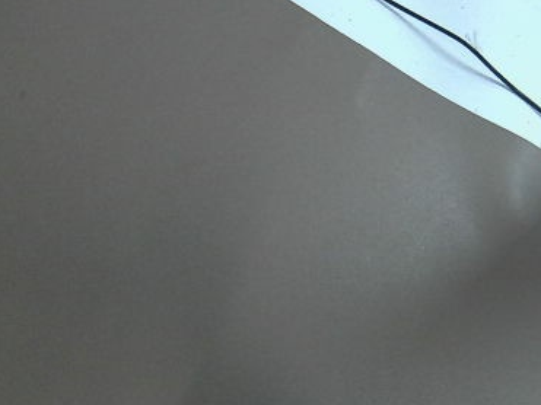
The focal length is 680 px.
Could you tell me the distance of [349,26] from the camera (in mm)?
491

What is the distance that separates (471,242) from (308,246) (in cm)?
8.5

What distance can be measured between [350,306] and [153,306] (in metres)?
0.08

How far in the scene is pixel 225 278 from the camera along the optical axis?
0.877 feet

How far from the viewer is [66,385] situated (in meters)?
0.23

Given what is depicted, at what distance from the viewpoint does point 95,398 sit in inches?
9.22

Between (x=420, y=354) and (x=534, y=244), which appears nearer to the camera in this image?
(x=420, y=354)

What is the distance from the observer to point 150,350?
24.7cm

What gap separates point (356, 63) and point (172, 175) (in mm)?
115

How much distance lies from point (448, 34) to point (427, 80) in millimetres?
51

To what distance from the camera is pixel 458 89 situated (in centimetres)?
50.6

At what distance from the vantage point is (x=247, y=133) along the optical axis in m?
0.30

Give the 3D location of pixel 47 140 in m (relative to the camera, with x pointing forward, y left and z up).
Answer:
(0.266, 0.084, 0.023)

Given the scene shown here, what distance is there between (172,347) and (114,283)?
0.03 m

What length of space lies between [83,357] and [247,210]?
0.284ft

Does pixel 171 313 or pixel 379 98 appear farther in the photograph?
pixel 379 98

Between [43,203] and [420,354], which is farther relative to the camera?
[420,354]

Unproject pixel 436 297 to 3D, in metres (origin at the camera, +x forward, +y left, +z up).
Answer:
(0.297, -0.074, -0.043)

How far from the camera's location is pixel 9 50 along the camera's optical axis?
0.904 feet

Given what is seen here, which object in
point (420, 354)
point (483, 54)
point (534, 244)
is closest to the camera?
point (420, 354)

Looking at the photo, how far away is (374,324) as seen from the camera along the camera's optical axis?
281 mm

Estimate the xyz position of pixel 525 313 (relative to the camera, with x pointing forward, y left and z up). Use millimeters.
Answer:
(310, -120, -52)

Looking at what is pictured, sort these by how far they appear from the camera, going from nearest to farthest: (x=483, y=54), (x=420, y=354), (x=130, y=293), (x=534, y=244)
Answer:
(x=130, y=293) < (x=420, y=354) < (x=534, y=244) < (x=483, y=54)
